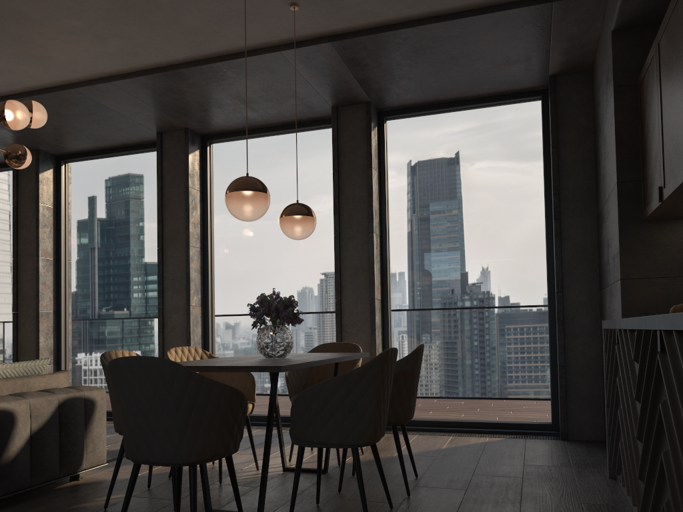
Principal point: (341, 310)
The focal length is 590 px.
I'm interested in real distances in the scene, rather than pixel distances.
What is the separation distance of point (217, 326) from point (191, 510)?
3.88m

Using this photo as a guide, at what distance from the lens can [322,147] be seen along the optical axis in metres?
5.82

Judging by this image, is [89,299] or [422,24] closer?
[422,24]

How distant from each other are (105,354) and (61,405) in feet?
1.87

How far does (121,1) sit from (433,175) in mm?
2916

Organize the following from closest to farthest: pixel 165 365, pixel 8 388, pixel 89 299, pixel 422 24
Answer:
pixel 165 365
pixel 8 388
pixel 422 24
pixel 89 299

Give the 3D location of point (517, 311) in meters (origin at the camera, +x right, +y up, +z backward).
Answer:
(1.56, -0.01, -5.20)

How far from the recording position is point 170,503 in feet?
10.5

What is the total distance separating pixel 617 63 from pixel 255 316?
2727mm

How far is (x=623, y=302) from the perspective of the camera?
142 inches

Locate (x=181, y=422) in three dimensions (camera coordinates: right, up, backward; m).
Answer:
(-0.64, -0.45, -2.35)

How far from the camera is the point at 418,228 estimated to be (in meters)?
5.50

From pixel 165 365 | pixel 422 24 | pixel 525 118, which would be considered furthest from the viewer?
pixel 525 118

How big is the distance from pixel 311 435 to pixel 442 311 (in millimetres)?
2954

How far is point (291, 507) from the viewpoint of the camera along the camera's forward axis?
2.77 m

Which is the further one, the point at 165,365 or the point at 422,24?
the point at 422,24

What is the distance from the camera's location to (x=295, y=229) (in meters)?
3.71

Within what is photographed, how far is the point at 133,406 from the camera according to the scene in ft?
7.86

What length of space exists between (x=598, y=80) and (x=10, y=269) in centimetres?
654

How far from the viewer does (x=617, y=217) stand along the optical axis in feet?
11.9

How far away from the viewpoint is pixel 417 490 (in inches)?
133

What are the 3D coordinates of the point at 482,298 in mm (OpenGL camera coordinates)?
(1268, 105, -5294)

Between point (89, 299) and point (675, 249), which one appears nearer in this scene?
point (675, 249)
